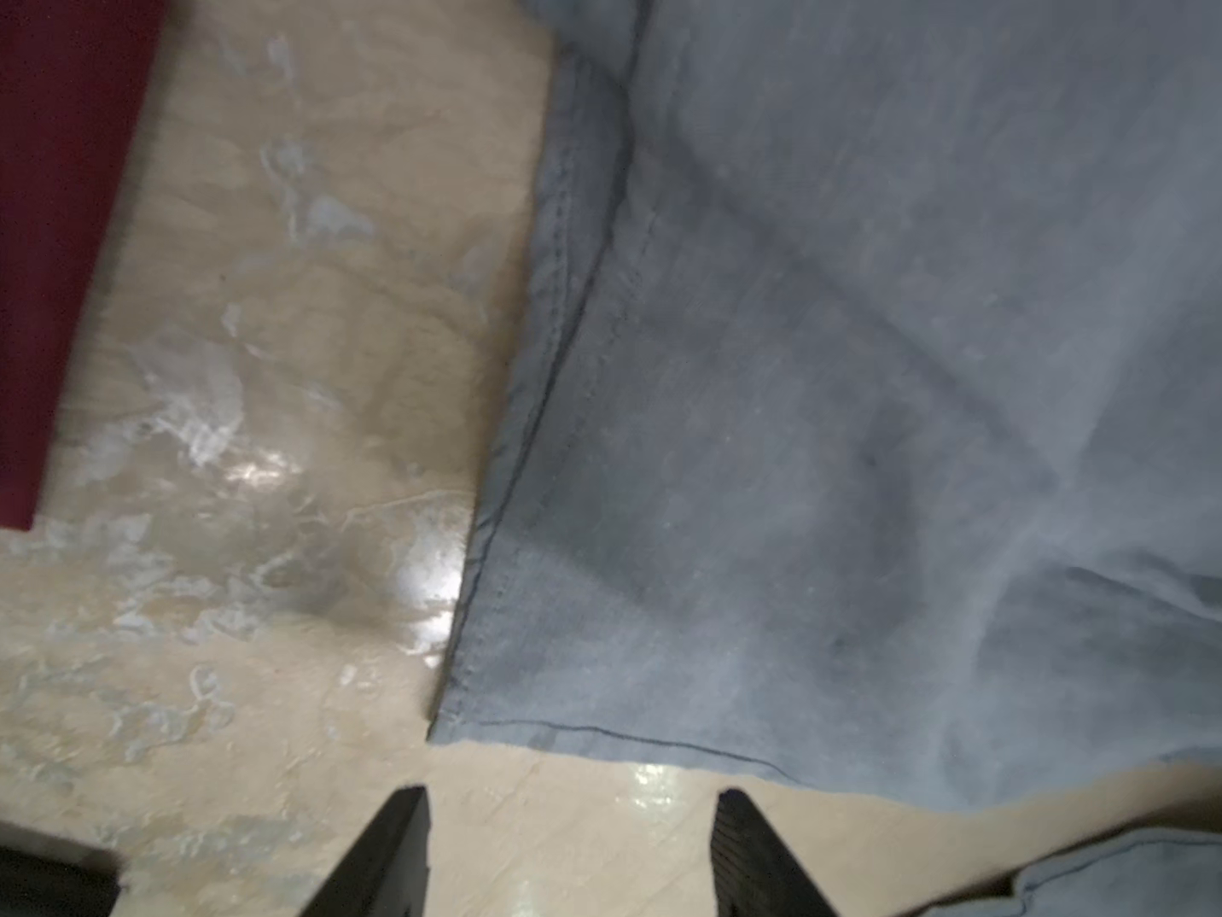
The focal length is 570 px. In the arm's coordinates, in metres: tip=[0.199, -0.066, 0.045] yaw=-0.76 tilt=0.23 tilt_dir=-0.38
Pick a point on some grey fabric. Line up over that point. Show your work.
Grey fabric: pixel (951, 493)
Spot straight below the gripper: (530, 684)
Offset right in the image ~ 0.079 m
Offset up in the image ~ 0.042 m
Image right, in the arm's axes = (cos(yaw), sin(yaw)) = (cos(-0.76), sin(-0.76)) = (0.725, -0.689)
Image up, in the arm's axes = (-sin(yaw), cos(yaw)) = (0.689, 0.725)
Move = offset right * image right + offset up * image up = 0.079 * (0.725, -0.689) + 0.042 * (0.689, 0.725) = (0.086, -0.024) m
Goal = tip + move = (0.199, -0.066) + (0.086, -0.024) = (0.285, -0.090) m
Distance to move = sqrt(0.086**2 + (-0.024)**2) = 0.089 m
Already lined up (within 0.02 m)? 0.089 >= 0.02, so no
